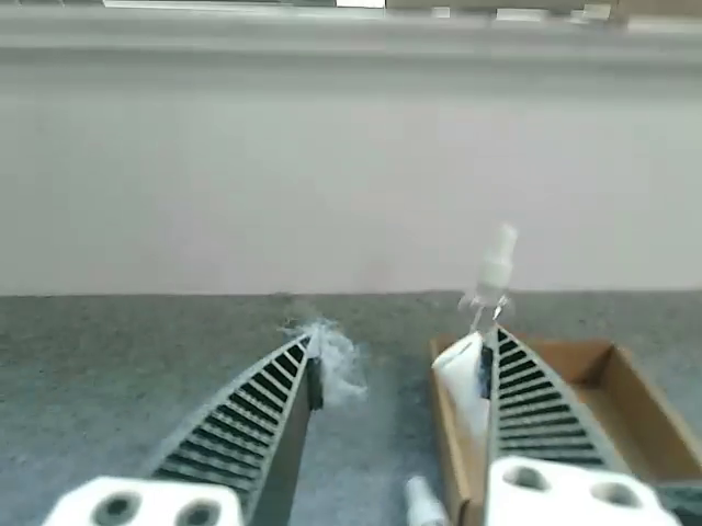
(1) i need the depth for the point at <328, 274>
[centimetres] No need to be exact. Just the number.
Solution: 52
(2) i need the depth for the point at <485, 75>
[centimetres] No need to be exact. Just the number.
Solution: 43
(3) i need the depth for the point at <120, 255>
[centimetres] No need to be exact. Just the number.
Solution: 50
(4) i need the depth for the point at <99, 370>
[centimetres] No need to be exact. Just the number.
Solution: 42
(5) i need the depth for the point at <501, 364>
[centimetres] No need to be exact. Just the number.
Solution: 11
